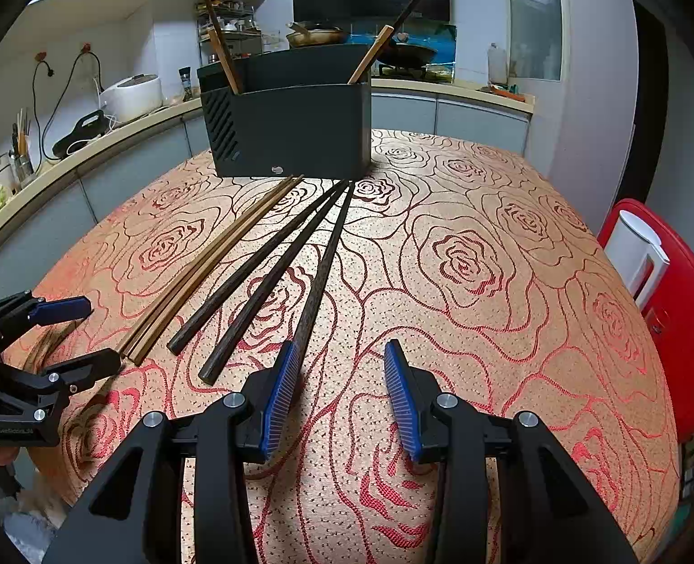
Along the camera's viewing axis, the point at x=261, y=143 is 30 centimeters out.
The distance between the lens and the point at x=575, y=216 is 27 centimeters.
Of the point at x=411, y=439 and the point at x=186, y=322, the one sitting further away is the point at x=186, y=322.
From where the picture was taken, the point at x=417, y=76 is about 104 centimeters away.
